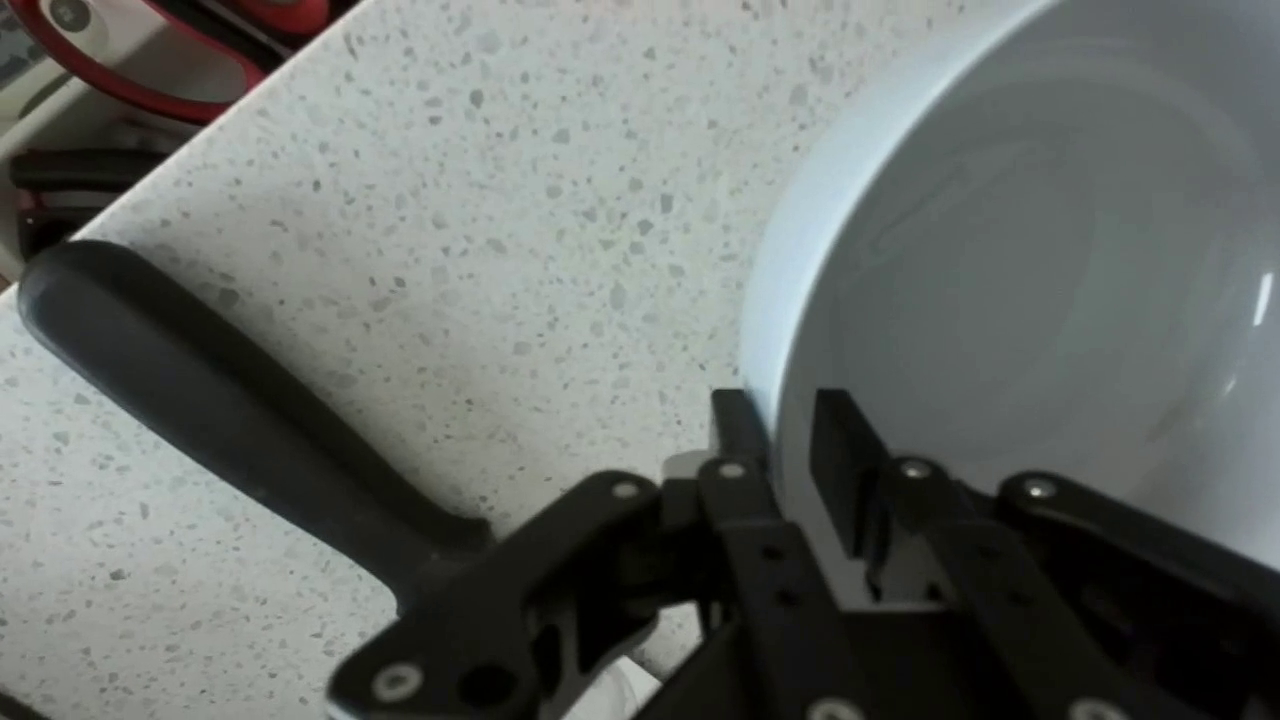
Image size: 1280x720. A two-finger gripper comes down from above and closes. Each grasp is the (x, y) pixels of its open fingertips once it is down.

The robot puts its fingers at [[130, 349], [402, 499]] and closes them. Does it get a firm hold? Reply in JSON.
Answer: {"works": false, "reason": "too_narrow"}

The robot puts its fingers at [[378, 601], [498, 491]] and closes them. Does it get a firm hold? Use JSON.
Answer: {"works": false, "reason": "off_balance"}

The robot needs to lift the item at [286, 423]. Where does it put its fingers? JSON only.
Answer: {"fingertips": [[212, 485], [346, 362]]}

